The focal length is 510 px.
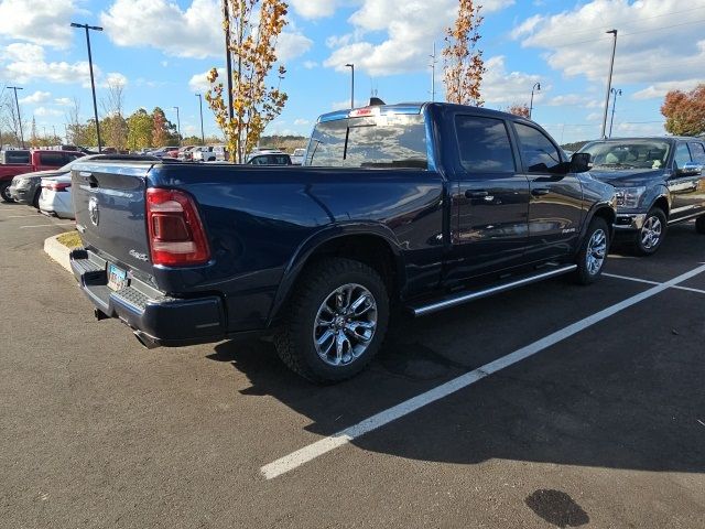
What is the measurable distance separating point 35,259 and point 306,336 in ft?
22.1

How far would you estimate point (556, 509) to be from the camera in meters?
2.48

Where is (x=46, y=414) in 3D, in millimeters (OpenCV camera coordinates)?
(-1988, 978, 3318)

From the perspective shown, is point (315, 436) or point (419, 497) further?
point (315, 436)

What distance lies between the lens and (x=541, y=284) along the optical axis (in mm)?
6547

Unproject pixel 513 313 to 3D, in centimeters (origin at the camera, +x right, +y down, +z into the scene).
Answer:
(170, 52, 537)

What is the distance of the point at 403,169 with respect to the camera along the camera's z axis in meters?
4.04

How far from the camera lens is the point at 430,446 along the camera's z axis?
2975 mm

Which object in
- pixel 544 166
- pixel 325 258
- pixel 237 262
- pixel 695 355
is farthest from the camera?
pixel 544 166

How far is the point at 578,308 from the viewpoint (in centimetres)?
555

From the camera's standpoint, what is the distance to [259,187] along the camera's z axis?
304cm

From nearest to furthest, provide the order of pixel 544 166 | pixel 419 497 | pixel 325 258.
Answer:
pixel 419 497
pixel 325 258
pixel 544 166

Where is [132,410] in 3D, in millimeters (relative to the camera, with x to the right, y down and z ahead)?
(-1456, 967, 3381)

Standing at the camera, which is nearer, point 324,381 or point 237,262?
point 237,262

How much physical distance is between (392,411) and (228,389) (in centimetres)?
120

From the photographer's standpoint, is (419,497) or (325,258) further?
(325,258)

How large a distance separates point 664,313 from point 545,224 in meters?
1.56

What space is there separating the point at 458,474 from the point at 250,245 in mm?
1734

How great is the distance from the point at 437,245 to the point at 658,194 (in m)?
5.78

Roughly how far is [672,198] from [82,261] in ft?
28.8

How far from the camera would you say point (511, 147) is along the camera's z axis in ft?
16.4

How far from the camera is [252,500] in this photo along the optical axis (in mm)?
2518

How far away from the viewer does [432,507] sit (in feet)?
8.15
